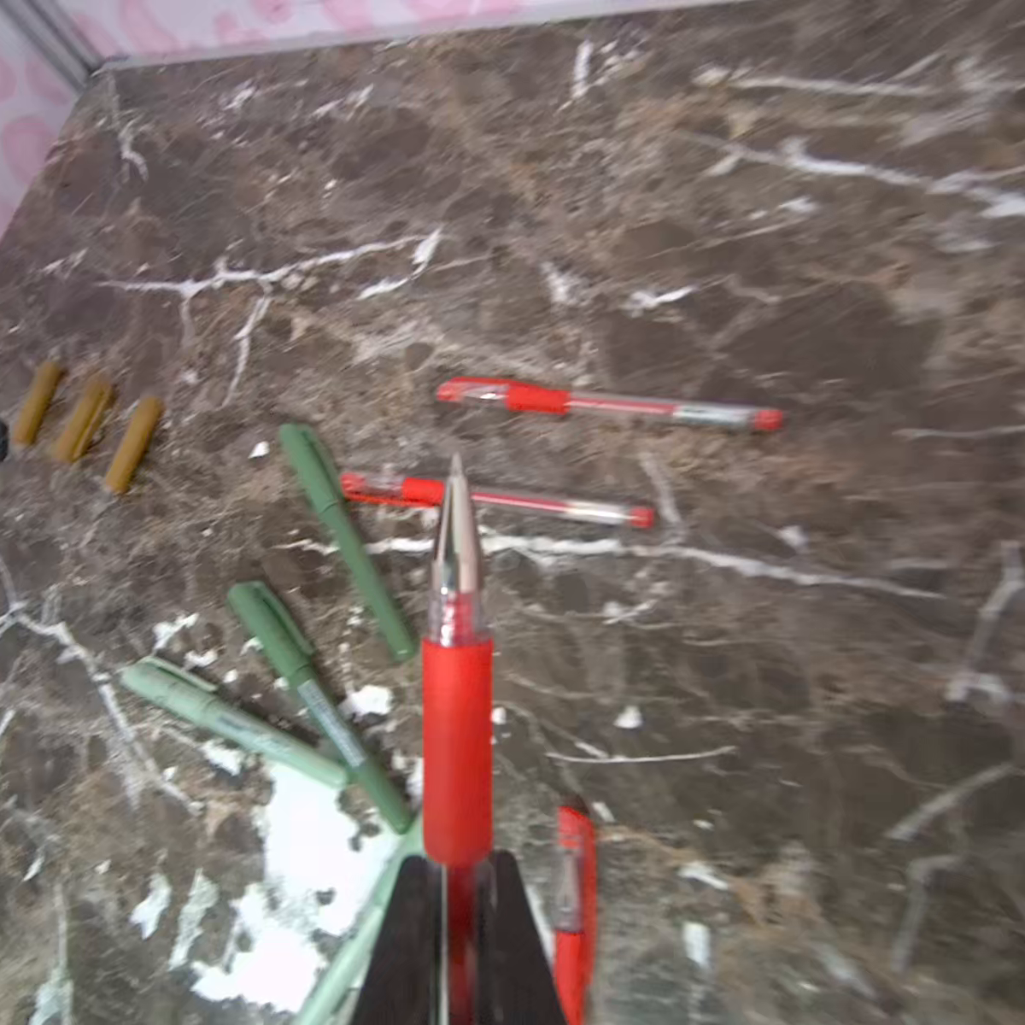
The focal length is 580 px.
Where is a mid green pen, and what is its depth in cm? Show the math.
Location: (252, 600)
Edge pixels: (240, 582), (410, 823)
Apparent span = √((410 - 240)² + (823 - 582)²) = 295 px
True span ≈ 13.3 cm
Depth = focal length × true span / apparent span = 580 × 13.3 / 295 = 26.1 cm
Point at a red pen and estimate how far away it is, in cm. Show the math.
Location: (519, 396)
Edge pixels: (438, 387), (782, 424)
Apparent span = √((782 - 438)² + (424 - 387)²) = 346 px
True span ≈ 15.0 cm
Depth = focal length × true span / apparent span = 580 × 15.0 / 346 = 25.1 cm
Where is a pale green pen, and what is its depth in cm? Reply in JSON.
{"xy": [337, 976], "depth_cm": 21.9}
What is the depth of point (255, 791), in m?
0.265
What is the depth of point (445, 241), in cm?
32.4
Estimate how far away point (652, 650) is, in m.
0.224
